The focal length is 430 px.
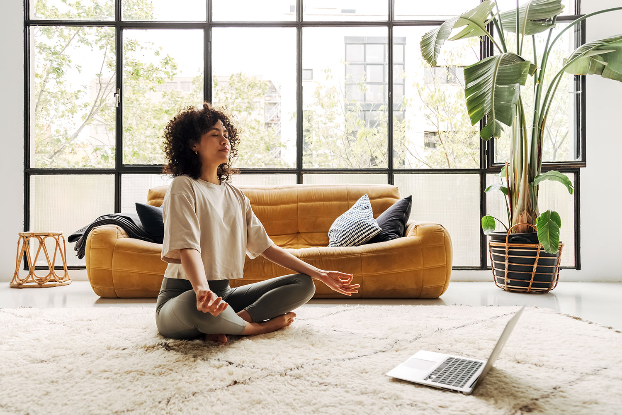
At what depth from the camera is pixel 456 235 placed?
4.07 metres

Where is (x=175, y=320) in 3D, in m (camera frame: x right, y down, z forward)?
(-0.54, 0.44, 1.68)

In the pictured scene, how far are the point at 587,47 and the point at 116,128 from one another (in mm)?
4078

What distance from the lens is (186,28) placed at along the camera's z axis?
418 centimetres

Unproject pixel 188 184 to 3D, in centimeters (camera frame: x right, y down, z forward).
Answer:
(-50, -10, 175)

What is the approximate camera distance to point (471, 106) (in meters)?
3.02

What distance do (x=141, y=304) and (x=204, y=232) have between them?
136 centimetres

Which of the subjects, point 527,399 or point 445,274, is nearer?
point 527,399

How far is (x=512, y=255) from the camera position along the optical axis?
3256 mm

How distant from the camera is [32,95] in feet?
13.6

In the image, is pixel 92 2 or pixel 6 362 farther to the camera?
pixel 92 2

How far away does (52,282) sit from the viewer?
3.65 m

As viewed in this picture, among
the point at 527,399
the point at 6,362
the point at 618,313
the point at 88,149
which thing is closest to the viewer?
the point at 527,399

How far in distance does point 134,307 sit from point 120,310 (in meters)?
0.14

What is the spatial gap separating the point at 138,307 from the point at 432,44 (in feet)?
9.33

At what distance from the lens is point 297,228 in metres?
3.66

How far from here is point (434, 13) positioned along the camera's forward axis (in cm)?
418

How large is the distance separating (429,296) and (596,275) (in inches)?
79.3

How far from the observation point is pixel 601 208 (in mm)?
3895

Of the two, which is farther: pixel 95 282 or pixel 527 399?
pixel 95 282

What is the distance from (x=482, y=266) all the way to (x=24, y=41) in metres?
4.84

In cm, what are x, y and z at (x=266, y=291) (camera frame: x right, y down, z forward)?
(-21, 39, 197)

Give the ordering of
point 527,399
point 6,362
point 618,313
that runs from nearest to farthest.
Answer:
point 527,399 < point 6,362 < point 618,313
